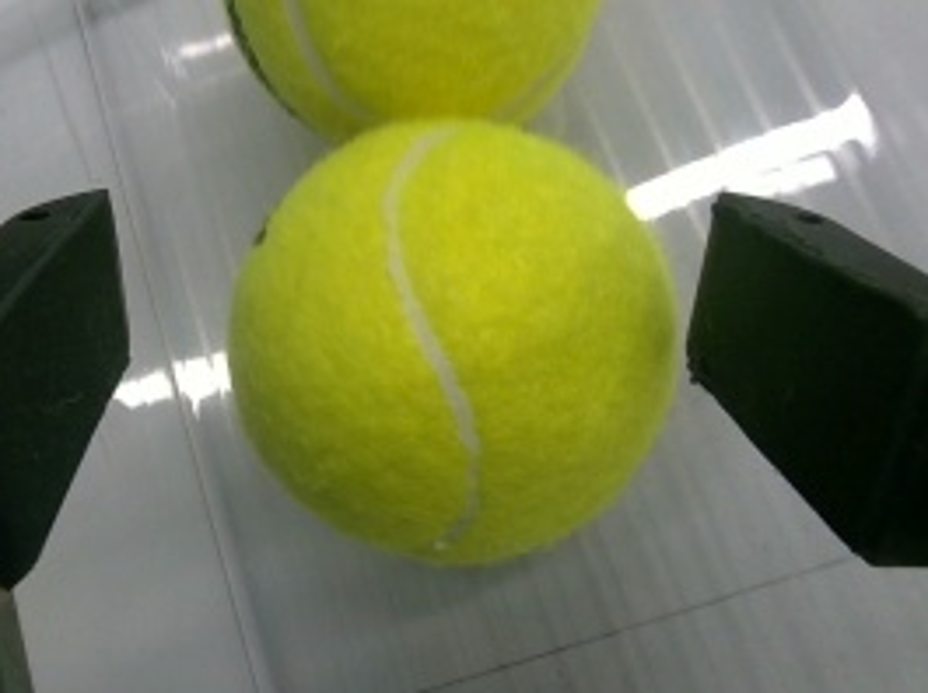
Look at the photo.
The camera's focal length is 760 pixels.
A grasp on the tennis ball at (449, 348) requires a jaw opening of about 5.6 centimeters.
Judging by eye, the tennis ball at (449, 348) is 9.1 centimeters from the camera.
